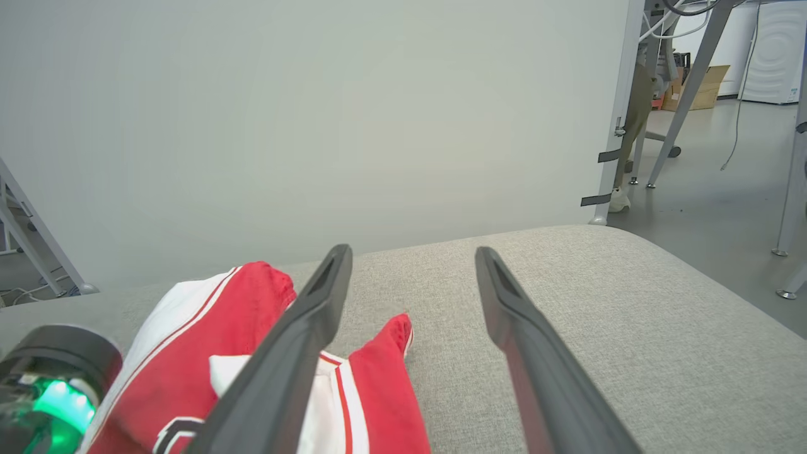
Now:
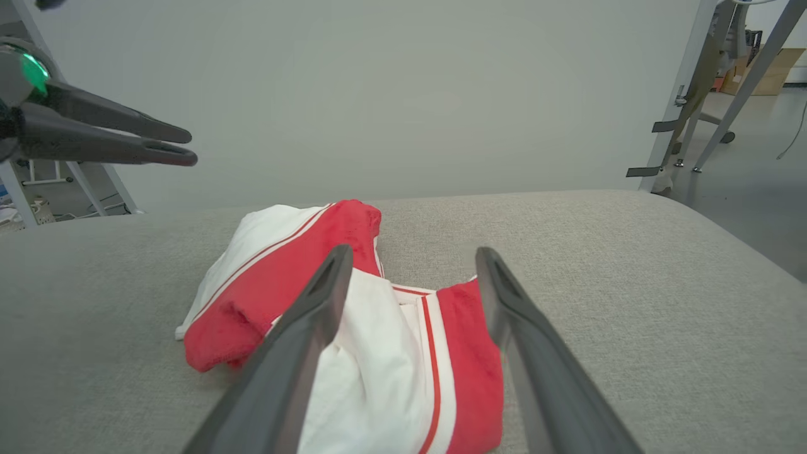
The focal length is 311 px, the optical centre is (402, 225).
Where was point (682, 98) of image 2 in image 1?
[621, 129]
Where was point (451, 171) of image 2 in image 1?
[410, 216]
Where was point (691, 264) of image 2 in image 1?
[646, 306]
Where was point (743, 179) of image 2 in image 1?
[694, 190]
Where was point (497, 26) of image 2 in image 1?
[437, 77]
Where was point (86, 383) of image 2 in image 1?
out of view
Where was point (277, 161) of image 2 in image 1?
[230, 221]
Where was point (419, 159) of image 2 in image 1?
[377, 208]
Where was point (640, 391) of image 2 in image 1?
out of view
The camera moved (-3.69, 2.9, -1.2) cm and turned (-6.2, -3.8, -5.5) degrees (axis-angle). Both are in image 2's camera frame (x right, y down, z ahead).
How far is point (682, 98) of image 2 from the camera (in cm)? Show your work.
Match in image 1: (621, 129)
Lens distortion: too large to triangulate
Estimated depth ≈ 54.7 cm
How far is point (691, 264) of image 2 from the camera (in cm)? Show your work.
Match in image 1: (646, 306)
Lens distortion: too large to triangulate
Estimated depth ≈ 27.9 cm
